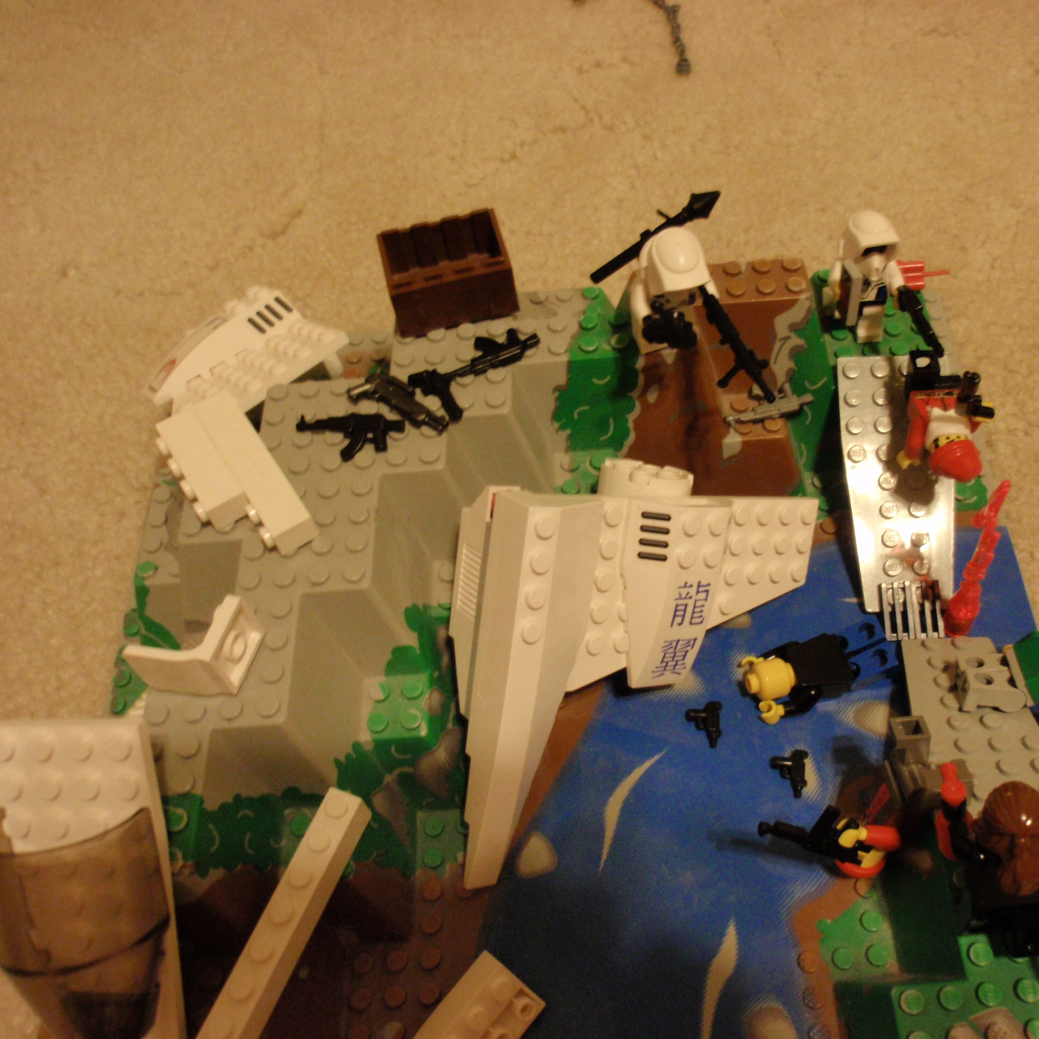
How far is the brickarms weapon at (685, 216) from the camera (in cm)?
28.8
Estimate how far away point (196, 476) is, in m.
0.266
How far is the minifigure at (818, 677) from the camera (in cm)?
29.4
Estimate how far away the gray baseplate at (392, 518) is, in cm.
29.5
